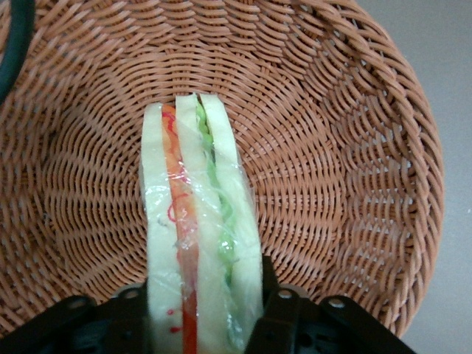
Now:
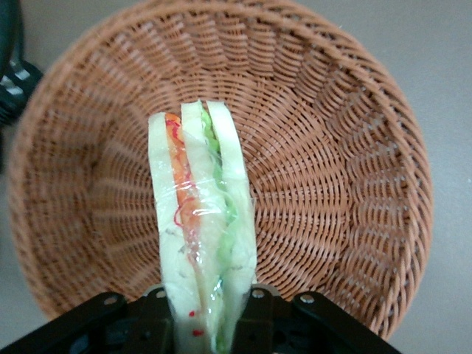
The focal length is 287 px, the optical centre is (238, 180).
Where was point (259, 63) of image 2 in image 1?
[268, 45]
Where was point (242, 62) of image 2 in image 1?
[247, 40]
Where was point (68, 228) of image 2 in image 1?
[11, 207]
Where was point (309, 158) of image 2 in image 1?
[307, 163]
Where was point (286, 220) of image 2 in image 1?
[272, 228]
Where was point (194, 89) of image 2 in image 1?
[186, 63]
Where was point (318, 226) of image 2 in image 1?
[306, 239]
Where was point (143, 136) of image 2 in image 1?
[118, 109]
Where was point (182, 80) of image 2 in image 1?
[173, 50]
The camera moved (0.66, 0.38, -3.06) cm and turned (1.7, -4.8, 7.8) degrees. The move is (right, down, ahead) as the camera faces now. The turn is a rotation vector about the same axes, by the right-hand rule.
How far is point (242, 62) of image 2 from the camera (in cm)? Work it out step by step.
In image 1: (247, 40)
Lens distortion: small
Without the rotation = (247, 40) rotated by (-1.7, 4.8, -7.8) degrees = (252, 48)
Parallax in y = 48 − 62 = -14 px
Pixels from centre = 48 − 180 = -132 px
Depth = (focal length × move down − pixels from centre × move ahead) / parallax = (287 × 0.38 − (-132) × (-3.06)) / (-14) = (109.06 − 403.92) / (-14) = -294.86 / (-14) = 21.1 cm
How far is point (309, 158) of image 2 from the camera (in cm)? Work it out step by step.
In image 1: (307, 163)
Lens distortion: small
Without the rotation = (307, 163) rotated by (-1.7, 4.8, -7.8) degrees = (330, 160)
Parallax in x = 330 − 309 = 21 px
Pixels from centre = 330 − 238 = 92 px
Depth = (focal length × move right − pixels from centre × move ahead) / parallax = (287 × 0.66 − 92 × (-3.06)) / 21 = (189.42 − (-281.52)) / 21 = 470.94 / 21 = 22.4 cm
